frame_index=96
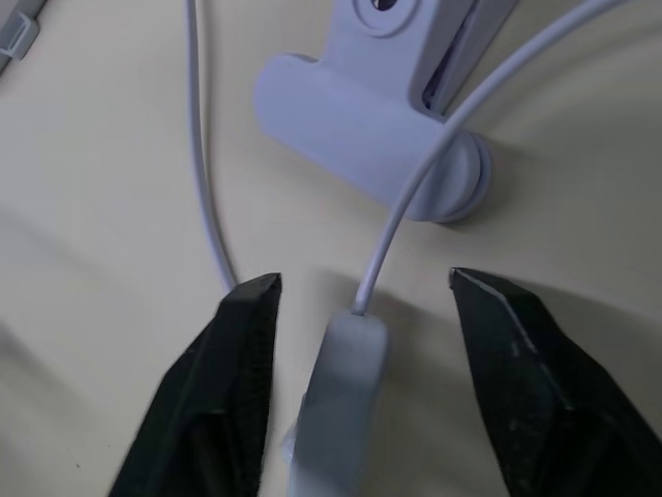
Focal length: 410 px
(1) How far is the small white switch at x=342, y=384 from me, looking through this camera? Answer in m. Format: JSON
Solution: {"value_m": 0.092}
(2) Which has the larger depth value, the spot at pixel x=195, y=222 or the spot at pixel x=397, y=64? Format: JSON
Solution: {"value": "spot at pixel x=195, y=222"}
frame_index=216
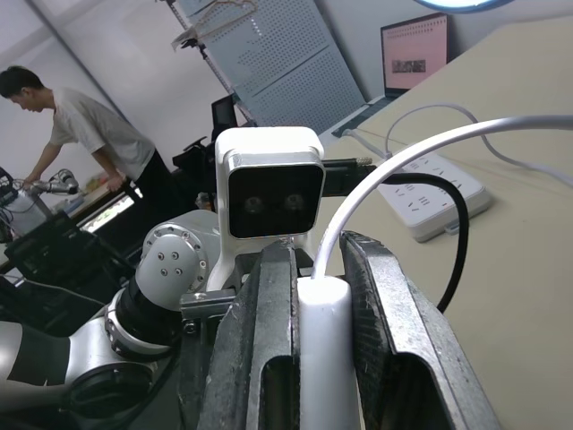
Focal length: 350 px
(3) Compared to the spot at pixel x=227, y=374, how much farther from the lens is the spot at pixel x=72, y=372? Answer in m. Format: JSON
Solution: {"value_m": 0.218}
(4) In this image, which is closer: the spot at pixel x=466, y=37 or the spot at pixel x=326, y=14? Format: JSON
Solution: {"value": "spot at pixel x=466, y=37"}
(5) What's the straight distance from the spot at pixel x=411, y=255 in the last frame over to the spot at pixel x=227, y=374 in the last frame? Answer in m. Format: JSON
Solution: {"value_m": 0.347}
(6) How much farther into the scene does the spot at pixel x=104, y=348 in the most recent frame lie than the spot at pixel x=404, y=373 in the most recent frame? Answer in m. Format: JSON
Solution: {"value_m": 0.225}
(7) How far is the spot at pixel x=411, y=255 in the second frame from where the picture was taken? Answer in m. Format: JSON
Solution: {"value_m": 0.375}
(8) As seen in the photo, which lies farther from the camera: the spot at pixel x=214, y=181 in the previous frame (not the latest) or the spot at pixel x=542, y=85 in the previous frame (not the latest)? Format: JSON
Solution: {"value": "spot at pixel x=214, y=181 in the previous frame (not the latest)"}
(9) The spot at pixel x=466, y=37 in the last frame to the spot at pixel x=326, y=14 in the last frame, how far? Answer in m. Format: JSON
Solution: {"value_m": 0.714}
